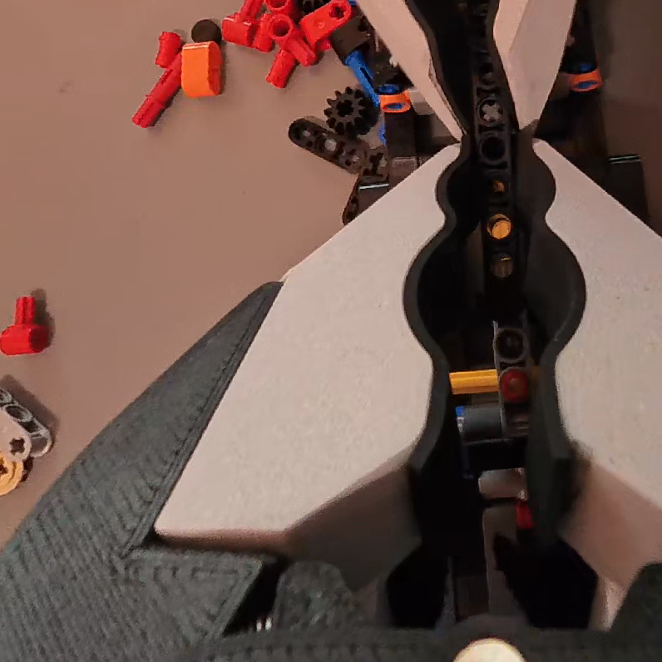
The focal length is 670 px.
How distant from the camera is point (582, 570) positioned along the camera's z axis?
15.0 cm

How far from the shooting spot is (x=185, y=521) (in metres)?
0.073

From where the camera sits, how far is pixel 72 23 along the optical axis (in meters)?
0.211

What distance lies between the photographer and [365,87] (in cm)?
17.7

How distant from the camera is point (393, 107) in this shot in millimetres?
166

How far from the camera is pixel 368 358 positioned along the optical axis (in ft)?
0.280

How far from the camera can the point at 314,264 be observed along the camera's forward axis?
0.102 m

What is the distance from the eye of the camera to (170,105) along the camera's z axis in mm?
201
